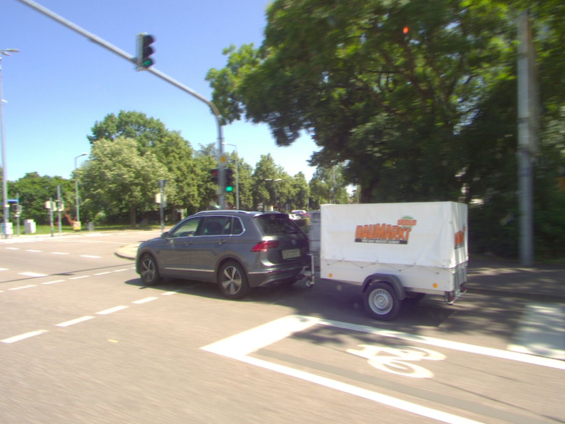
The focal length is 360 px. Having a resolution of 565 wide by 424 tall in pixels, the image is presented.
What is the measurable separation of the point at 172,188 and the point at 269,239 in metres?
47.3

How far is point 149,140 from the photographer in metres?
69.0

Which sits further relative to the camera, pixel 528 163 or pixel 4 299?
pixel 528 163

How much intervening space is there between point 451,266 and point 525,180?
18.8 feet

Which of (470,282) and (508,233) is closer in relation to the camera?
(470,282)

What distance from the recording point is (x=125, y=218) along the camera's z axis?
71.4 metres

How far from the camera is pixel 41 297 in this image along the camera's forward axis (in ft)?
24.0

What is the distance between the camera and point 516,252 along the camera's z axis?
940cm

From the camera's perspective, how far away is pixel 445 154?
33.6ft

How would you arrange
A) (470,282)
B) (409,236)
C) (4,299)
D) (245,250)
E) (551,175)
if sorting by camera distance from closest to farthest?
(470,282), (409,236), (245,250), (4,299), (551,175)

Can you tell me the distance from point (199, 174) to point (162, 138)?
13.9 meters

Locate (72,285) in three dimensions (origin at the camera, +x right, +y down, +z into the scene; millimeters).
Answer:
(-4805, 1617, 8663)

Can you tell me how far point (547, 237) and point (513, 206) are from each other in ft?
4.44

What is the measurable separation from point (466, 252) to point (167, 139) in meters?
61.1

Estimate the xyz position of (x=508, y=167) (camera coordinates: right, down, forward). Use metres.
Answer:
(6.48, -1.23, 9.96)

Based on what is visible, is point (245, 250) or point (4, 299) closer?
point (245, 250)

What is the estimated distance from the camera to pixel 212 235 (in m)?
7.35

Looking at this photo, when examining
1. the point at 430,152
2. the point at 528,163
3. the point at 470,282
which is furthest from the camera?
the point at 430,152

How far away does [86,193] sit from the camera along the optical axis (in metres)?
46.8

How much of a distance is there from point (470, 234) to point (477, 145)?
694 centimetres

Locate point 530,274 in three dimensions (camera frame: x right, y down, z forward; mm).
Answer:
(5557, 1348, 7698)

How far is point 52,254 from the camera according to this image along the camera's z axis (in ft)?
55.7

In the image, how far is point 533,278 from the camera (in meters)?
7.36
